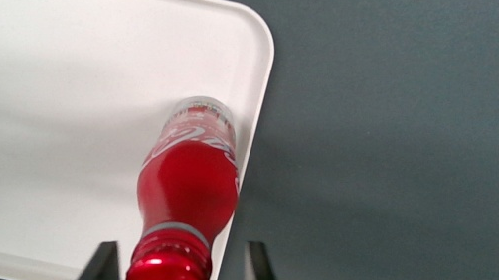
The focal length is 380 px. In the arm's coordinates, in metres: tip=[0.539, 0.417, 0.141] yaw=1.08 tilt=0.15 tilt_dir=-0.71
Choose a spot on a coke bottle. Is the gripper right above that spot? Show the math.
Coke bottle: at (185, 190)
Going straight down, the gripper lands at: (177, 260)
Error right in the image ≈ 0.003 m
Error up in the image ≈ 0.024 m
Image right, in the arm's axes = (cos(yaw), sin(yaw)) = (cos(1.08), sin(1.08)) = (0.471, 0.882)
Image up, in the arm's axes = (-sin(yaw), cos(yaw)) = (-0.882, 0.471)
Move = error right × image right + error up × image up = 0.003 × (0.471, 0.882) + 0.024 × (-0.882, 0.471) = (-0.020, 0.014) m
Goal = tip + move = (0.539, 0.417) + (-0.020, 0.014) = (0.519, 0.431) m
Distance to move = √((-0.020)² + 0.014²) = 0.024 m
Lined up (within 0.02 m)? 0.024 ≥ 0.02, so no
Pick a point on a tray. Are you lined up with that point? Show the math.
Tray: at (29, 89)
Going straight down, the gripper lands at: (177, 260)
Error right in the image ≈ -0.128 m
Error up in the image ≈ 0.045 m
Image right, in the arm's axes = (cos(yaw), sin(yaw)) = (cos(1.08), sin(1.08)) = (0.471, 0.882)
Image up, in the arm's axes = (-sin(yaw), cos(yaw)) = (-0.882, 0.471)
Move = error right × image right + error up × image up = -0.128 × (0.471, 0.882) + 0.045 × (-0.882, 0.471) = (-0.100, -0.092) m
Goal = tip + move = (0.539, 0.417) + (-0.100, -0.092) = (0.439, 0.325) m
Distance to move = √((-0.100)² + (-0.092)²) = 0.136 m
Lined up (within 0.02 m)? 0.136 ≥ 0.02, so no
